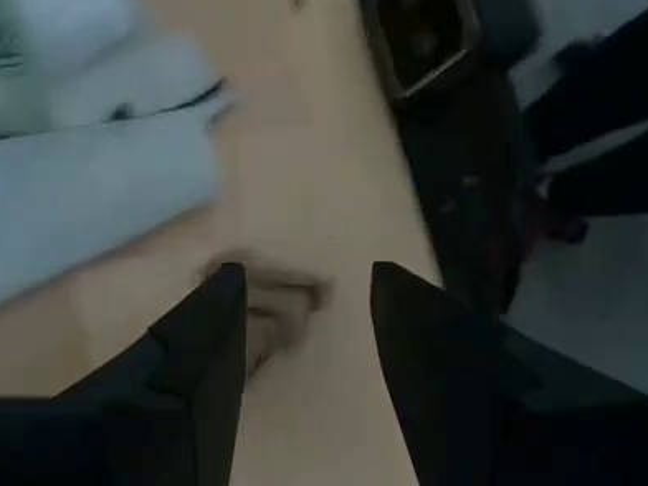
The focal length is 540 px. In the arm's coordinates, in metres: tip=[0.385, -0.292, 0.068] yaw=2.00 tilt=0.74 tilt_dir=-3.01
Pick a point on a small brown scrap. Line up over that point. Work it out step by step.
Small brown scrap: at (278, 303)
Where the gripper would land: (243, 322)
Error right in the image ≈ 0.009 m
Error up in the image ≈ 0.006 m
Image right, in the arm's axes = (cos(yaw), sin(yaw)) = (cos(2.00), sin(2.00)) = (-0.416, 0.909)
Image up, in the arm's axes = (-sin(yaw), cos(yaw)) = (-0.909, -0.416)
Move = error right × image right + error up × image up = 0.009 × (-0.416, 0.909) + 0.006 × (-0.909, -0.416) = (-0.009, 0.006) m
New position = tip + move = (0.385, -0.292) + (-0.009, 0.006) = (0.376, -0.286) m
Length of the move = √((-0.009)² + 0.006²) = 0.011 m
Lined up before moving (within 0.02 m)? 0.011 < 0.02, so yes
